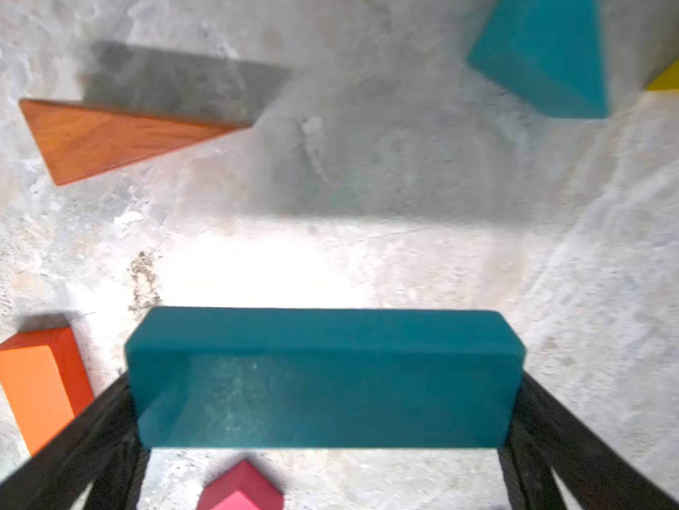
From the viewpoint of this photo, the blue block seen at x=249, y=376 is 76mm away.
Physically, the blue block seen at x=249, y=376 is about 89mm in length.
